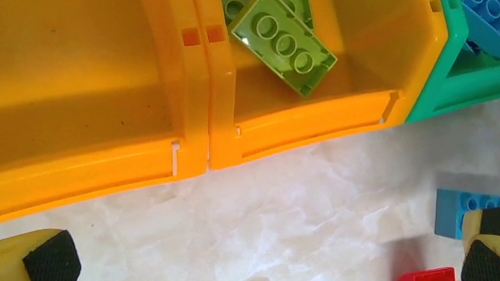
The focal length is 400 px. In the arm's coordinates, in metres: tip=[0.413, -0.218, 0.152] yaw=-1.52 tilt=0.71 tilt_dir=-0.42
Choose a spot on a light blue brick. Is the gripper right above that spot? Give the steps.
Light blue brick: at (497, 8)
Going straight down, the gripper lands at: (179, 208)
Gap right in the picture ~ 0.188 m
Gap up in the picture ~ 0.124 m
Picture right, in the arm's axes = (cos(yaw), sin(yaw)) = (cos(-1.52), sin(-1.52)) = (0.051, -0.999)
Picture up, in the arm's axes = (-sin(yaw), cos(yaw)) = (0.999, 0.051)
Move = gap right * picture right + gap up * picture up = 0.188 * (0.051, -0.999) + 0.124 * (0.999, 0.051) = (0.133, -0.181) m
New position = tip + move = (0.413, -0.218) + (0.133, -0.181) = (0.546, -0.399) m
Length of the move = sqrt(0.133**2 + (-0.181)**2) = 0.225 m
Lined up (within 0.02 m)? 0.225 >= 0.02, so no
